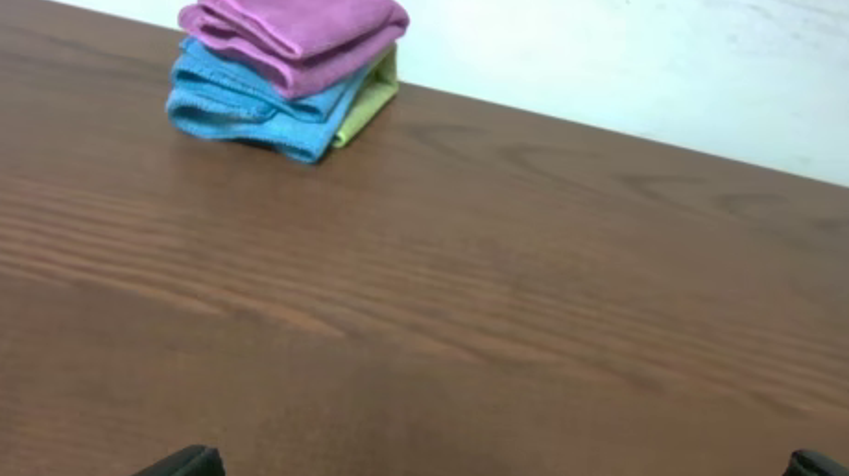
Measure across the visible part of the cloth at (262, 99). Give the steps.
Actual size ≈ 15.9 cm
Opposite edges: (171, 95), (379, 106)
Size in the image = √((379 - 171)² + (106 - 95)²) = 208 px
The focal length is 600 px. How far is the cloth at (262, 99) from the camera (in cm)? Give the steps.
Depth = focal length × actual size / size in the image = 600 × 15.9 / 208 = 45.9 cm
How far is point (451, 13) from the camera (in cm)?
57.7
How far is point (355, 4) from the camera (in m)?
0.455
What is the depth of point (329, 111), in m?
0.446
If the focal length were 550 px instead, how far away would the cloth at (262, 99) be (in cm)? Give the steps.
Depth = focal length × actual size / size in the image = 550 × 15.9 / 208 = 42.0 cm
